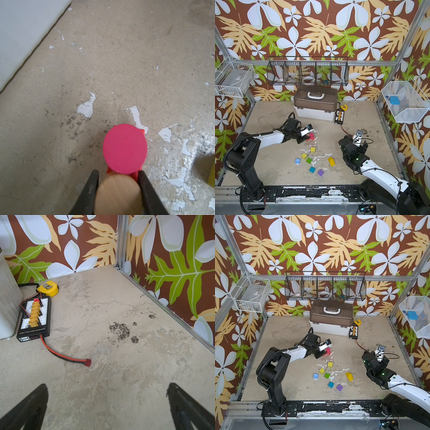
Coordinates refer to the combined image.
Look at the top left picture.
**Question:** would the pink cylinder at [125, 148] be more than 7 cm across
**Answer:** no

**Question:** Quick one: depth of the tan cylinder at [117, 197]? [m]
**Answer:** 0.073 m

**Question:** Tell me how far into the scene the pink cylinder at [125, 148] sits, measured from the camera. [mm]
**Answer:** 79 mm

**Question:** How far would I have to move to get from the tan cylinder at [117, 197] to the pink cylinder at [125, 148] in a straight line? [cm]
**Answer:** 2.7 cm

